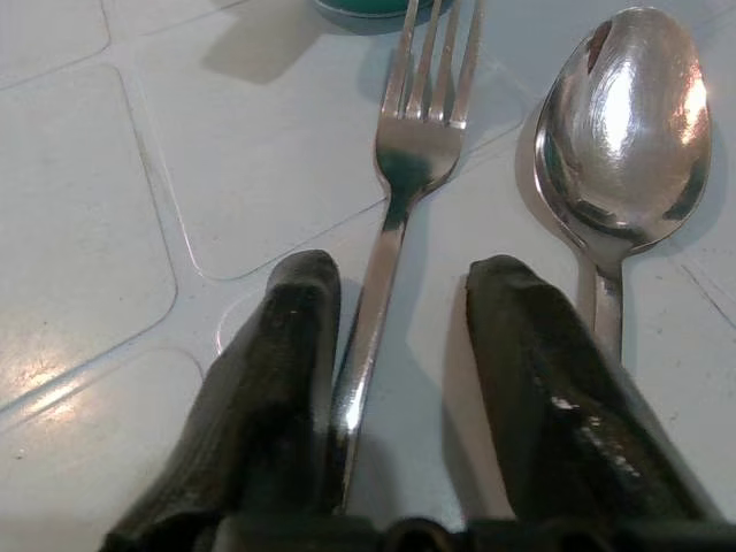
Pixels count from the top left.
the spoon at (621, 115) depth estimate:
4 in
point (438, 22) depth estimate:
6 in
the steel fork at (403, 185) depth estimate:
5 in
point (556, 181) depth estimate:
5 in
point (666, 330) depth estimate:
4 in
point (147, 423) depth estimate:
4 in
